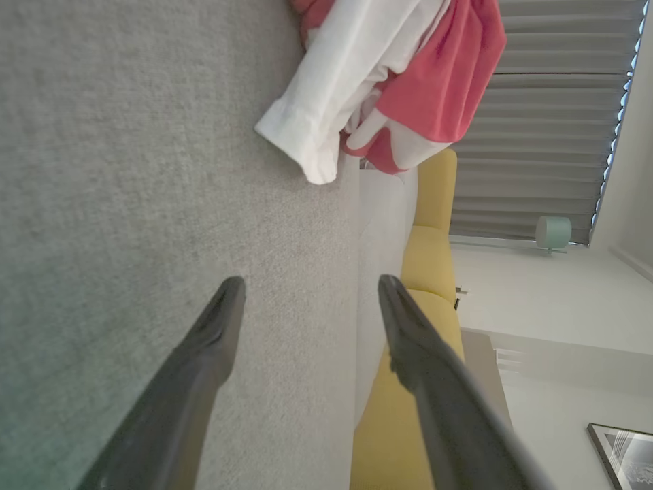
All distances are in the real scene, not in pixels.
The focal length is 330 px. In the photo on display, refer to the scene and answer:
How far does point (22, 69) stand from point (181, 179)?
45 millimetres

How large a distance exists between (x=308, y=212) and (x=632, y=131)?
402.7cm

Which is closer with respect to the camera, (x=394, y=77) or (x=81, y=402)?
(x=81, y=402)

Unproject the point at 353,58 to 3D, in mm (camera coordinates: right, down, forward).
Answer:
(11, -77, 141)

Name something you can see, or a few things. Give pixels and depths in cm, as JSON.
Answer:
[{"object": "garment", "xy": [390, 89], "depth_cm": 17.9}]

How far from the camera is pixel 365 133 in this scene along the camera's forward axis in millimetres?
204

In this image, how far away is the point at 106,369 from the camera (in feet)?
0.273

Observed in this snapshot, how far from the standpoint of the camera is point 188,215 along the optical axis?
0.346 ft

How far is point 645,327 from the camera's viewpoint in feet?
6.508

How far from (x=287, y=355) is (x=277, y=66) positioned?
0.481 ft

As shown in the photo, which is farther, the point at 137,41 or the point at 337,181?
the point at 337,181

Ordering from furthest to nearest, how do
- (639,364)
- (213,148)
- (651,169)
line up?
(651,169) > (639,364) > (213,148)

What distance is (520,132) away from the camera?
324.9 cm

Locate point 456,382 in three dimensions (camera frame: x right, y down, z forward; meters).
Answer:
(0.026, 0.027, 0.066)

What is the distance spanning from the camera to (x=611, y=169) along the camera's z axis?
313.5cm

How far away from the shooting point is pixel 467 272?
9.073 ft

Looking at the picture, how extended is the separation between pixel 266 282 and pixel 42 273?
0.308 feet

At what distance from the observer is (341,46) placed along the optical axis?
0.128 m
